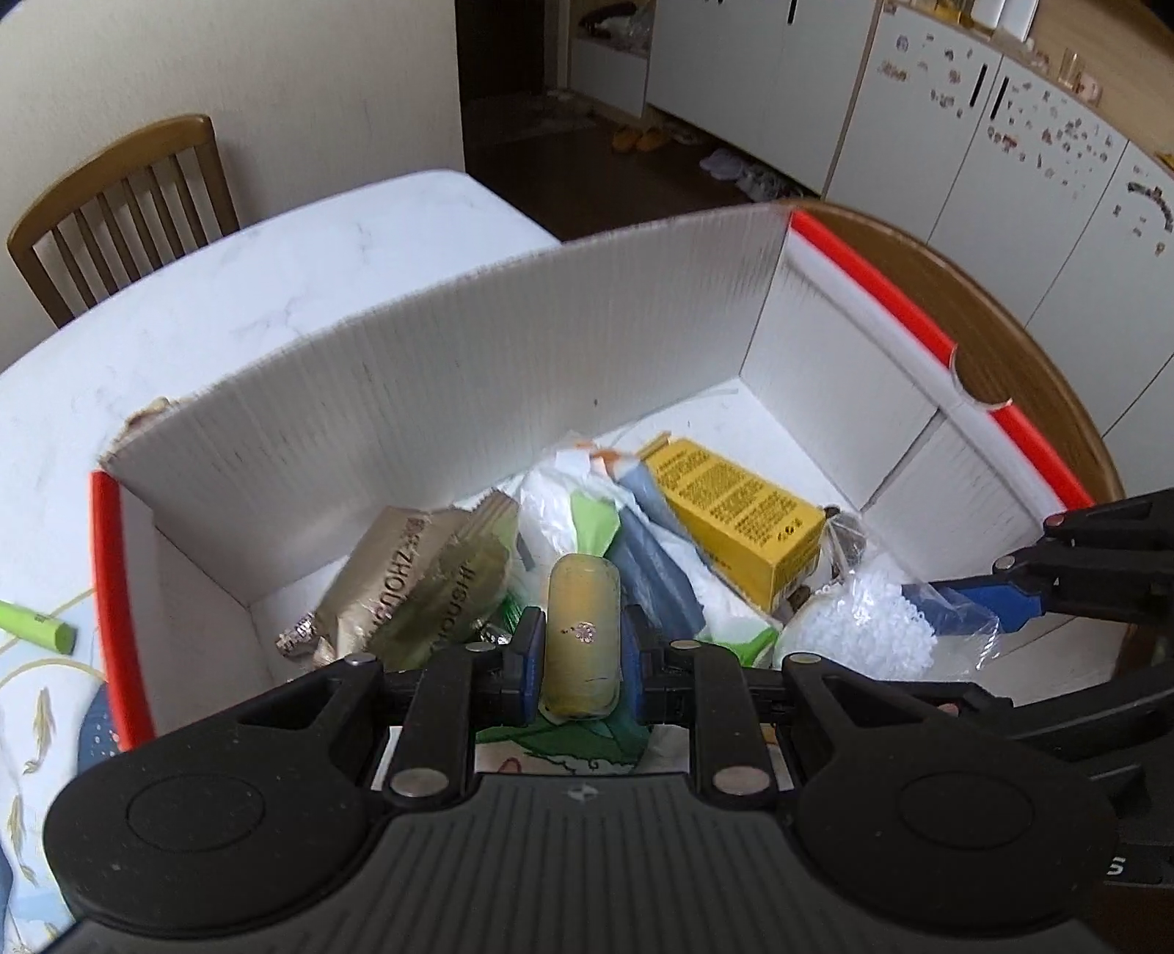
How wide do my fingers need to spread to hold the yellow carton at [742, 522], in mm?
35 mm

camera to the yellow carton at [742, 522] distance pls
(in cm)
17.9 cm

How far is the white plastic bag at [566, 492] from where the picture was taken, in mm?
188 mm

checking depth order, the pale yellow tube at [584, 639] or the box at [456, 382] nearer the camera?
the pale yellow tube

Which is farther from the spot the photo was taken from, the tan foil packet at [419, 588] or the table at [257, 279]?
the table

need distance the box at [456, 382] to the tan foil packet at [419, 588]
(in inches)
2.9 in

